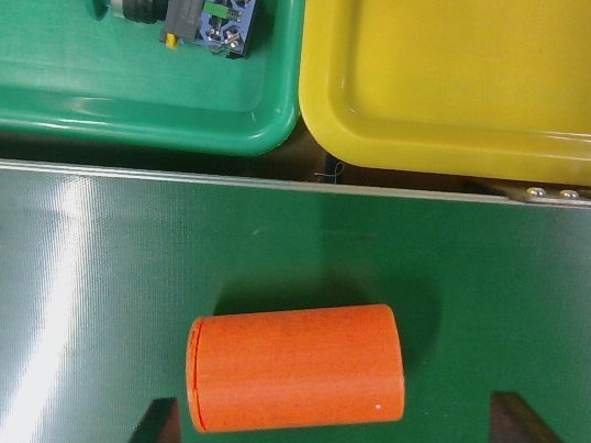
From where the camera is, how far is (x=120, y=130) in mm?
249

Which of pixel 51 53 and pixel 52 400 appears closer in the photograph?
pixel 52 400

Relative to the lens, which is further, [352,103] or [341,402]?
[352,103]

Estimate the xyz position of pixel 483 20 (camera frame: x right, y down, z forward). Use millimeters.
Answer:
(96, -102, 260)

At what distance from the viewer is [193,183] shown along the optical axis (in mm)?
210

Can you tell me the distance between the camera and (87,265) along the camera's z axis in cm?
21.7

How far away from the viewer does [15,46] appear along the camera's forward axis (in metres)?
0.26

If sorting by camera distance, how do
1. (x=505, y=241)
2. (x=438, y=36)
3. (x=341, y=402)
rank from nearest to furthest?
(x=341, y=402), (x=505, y=241), (x=438, y=36)

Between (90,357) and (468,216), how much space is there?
0.17m

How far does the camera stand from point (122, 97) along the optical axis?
269 millimetres

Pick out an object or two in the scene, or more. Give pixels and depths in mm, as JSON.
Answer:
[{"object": "orange cylinder", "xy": [294, 366], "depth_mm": 189}]

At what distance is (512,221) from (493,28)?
110mm

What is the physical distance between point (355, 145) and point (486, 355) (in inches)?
4.42

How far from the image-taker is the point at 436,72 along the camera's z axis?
0.27m

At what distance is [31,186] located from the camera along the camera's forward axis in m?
0.21

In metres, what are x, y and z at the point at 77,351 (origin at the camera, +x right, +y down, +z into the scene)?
(-0.096, 0.057, 0.226)

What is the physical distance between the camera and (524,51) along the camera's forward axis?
0.26m

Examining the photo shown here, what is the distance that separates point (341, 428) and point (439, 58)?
0.19 metres
